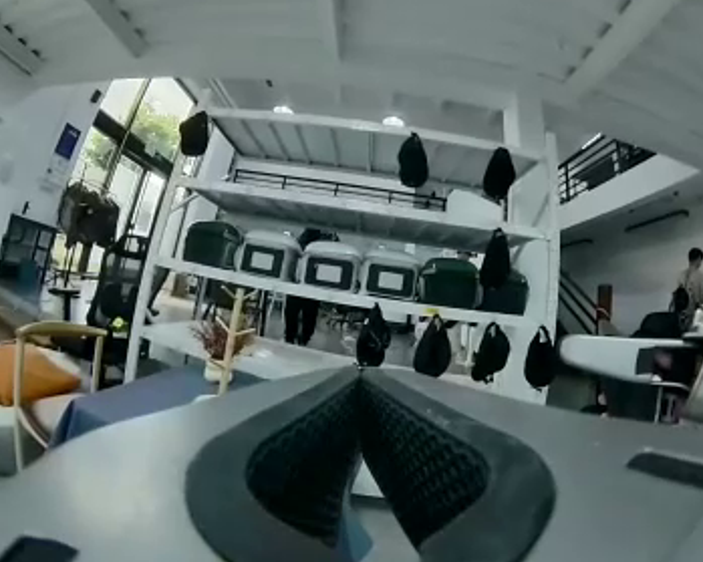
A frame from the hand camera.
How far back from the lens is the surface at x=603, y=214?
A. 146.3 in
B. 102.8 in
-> A. 146.3 in
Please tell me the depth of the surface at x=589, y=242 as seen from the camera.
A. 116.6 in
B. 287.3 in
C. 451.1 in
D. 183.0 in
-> D. 183.0 in
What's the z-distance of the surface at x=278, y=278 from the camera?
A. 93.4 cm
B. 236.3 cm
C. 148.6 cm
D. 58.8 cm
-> C. 148.6 cm
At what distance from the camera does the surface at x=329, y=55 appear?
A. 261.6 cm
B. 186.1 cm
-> B. 186.1 cm
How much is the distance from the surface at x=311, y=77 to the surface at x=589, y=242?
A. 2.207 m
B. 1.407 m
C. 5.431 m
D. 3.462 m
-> C. 5.431 m
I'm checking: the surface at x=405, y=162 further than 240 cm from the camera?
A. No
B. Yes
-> A. No
